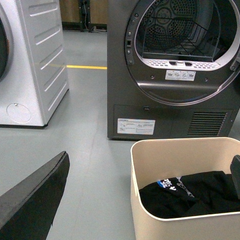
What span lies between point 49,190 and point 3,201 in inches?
0.74

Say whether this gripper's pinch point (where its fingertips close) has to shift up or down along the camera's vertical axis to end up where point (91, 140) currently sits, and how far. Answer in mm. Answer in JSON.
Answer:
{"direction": "down", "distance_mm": 82}

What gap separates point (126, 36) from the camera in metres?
0.746

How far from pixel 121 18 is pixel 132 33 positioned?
65 mm

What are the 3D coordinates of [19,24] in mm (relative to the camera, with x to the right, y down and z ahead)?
(-404, -386, 826)

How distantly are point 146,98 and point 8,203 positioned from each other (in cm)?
82.1

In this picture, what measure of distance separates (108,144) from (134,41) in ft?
1.557

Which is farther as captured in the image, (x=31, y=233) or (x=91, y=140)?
(x=91, y=140)

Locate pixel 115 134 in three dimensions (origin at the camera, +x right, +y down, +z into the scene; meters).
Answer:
(-0.022, 0.071, 0.965)

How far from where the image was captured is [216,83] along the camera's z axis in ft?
2.742

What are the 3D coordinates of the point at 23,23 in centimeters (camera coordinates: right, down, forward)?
(-39.5, -39.3, 83.6)

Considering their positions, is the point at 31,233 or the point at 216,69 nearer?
the point at 31,233

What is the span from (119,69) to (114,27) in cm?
15.3

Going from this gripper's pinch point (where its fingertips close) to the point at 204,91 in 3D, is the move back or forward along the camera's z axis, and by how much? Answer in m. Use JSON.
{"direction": "forward", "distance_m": 0.749}

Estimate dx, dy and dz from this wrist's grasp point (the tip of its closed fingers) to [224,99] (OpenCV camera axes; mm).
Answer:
(447, -112, 756)

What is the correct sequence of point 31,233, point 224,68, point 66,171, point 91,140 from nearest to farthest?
point 31,233 → point 66,171 → point 224,68 → point 91,140

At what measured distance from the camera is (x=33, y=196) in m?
0.071

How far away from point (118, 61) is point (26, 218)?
0.771m

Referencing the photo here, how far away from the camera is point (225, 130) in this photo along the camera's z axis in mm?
943

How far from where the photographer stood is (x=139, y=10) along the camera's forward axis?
0.709m

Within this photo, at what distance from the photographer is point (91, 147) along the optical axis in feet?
3.095

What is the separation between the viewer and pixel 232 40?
0.795 metres

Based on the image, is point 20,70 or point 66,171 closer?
point 66,171

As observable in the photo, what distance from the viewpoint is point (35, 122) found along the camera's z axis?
41.80 inches

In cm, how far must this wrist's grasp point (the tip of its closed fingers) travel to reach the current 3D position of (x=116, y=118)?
82.2

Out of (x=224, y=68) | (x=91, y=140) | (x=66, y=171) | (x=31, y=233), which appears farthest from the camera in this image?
(x=91, y=140)

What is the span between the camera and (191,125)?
0.930 meters
